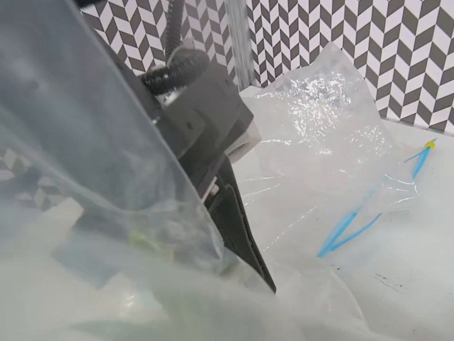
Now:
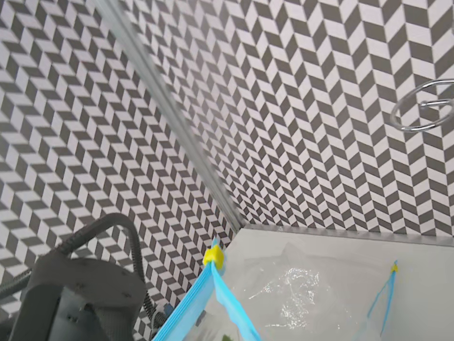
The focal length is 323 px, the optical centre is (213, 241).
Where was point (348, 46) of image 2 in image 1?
out of view
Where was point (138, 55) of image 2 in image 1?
out of view
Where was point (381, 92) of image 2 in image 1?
out of view
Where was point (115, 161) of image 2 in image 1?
out of view
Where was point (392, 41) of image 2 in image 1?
out of view
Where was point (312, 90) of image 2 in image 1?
out of view
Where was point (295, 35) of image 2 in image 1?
out of view
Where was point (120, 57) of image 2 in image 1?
out of view
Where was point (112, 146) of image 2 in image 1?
out of view
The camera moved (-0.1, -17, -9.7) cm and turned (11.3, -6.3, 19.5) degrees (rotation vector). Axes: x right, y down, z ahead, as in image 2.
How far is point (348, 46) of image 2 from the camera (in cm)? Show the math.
Same point in image 1: out of view, so can't triangulate
Depth ≈ 44.0 cm
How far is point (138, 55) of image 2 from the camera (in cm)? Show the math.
Same point in image 1: out of view, so can't triangulate
Depth ≈ 67.8 cm
